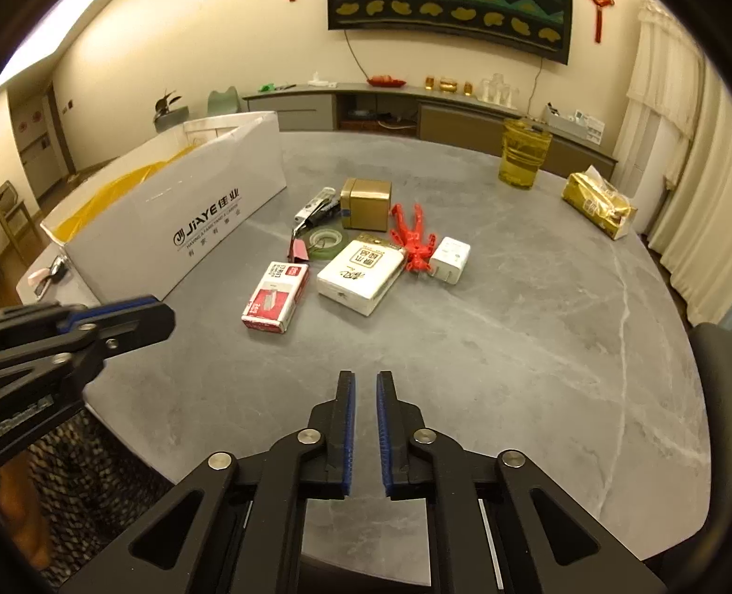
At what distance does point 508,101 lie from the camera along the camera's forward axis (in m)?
1.207

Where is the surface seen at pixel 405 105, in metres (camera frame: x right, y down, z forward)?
(0.253, -1.216, 1.537)

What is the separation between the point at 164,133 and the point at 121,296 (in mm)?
331

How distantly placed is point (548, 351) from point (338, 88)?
5.510 ft

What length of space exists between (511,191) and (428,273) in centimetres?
27.9

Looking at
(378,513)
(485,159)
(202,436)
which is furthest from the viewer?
(485,159)

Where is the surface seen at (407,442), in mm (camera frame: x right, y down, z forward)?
(12, 43, 78)

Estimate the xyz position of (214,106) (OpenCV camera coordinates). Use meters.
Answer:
(-1.146, -1.466, 1.629)

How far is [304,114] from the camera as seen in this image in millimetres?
1463

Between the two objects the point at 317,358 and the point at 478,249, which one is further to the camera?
the point at 478,249

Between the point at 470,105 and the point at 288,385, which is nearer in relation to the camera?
the point at 288,385

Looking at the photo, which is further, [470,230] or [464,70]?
[464,70]

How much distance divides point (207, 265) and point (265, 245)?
70 mm

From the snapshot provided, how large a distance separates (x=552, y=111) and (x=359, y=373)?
1.882 m

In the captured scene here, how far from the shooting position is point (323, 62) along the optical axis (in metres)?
1.426

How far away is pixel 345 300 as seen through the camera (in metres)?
0.242

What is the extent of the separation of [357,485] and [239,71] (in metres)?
2.462

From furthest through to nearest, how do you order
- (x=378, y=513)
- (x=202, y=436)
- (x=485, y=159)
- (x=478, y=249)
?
(x=485, y=159)
(x=478, y=249)
(x=202, y=436)
(x=378, y=513)

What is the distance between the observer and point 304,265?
262 millimetres

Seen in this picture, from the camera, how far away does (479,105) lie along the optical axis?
116.3cm

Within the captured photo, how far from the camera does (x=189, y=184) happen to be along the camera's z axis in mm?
236

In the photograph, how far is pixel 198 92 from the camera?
1.679 meters

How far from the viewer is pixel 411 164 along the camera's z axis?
18.29 inches
